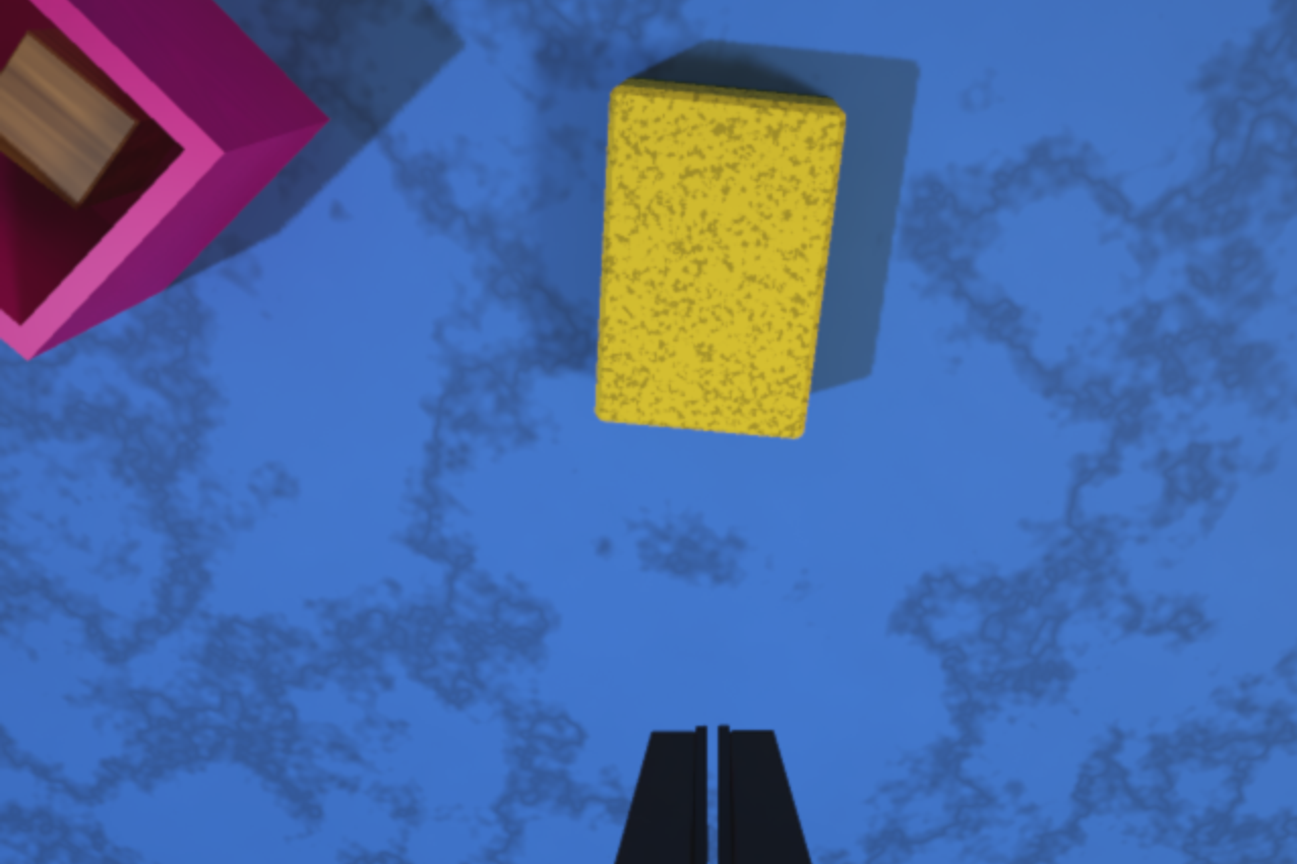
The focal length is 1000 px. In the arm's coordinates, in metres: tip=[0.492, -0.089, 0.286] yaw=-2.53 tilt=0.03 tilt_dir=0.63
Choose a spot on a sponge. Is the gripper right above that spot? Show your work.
Sponge: at (714, 255)
Going straight down, the gripper lands at: (733, 279)
Gap right in the image ≈ -0.005 m
Gap up in the image ≈ 0.007 m
Image right, in the arm's axes = (cos(yaw), sin(yaw)) = (cos(-2.53), sin(-2.53)) = (-0.819, -0.574)
Image up, in the arm's axes = (-sin(yaw), cos(yaw)) = (0.574, -0.819)
Move = gap right · image right + gap up · image up = -0.005 · (-0.819, -0.574) + 0.007 · (0.574, -0.819) = (0.008, -0.003) m
Target = tip + move = (0.492, -0.089) + (0.008, -0.003) = (0.500, -0.092) m
Distance to move = √(0.008² + (-0.003)²) = 0.009 m
Lined up (within 0.02 m)? 0.009 < 0.02, so yes
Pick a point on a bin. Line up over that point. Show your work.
Bin: at (161, 70)
Going straight down, the gripper lands at: (733, 279)
Gap right in the image ≈ -0.142 m
Gap up in the image ≈ 0.058 m
Image right, in the arm's axes = (cos(yaw), sin(yaw)) = (cos(-2.53), sin(-2.53)) = (-0.819, -0.574)
Image up, in the arm's axes = (-sin(yaw), cos(yaw)) = (0.574, -0.819)
Move = gap right · image right + gap up · image up = -0.142 · (-0.819, -0.574) + 0.058 · (0.574, -0.819) = (0.150, 0.034) m
Target = tip + move = (0.492, -0.089) + (0.150, 0.034) = (0.642, -0.055) m
Distance to move = √(0.150² + 0.034²) = 0.154 m
Lined up before moving (within 0.02 m)? 0.154 ≥ 0.02, so no
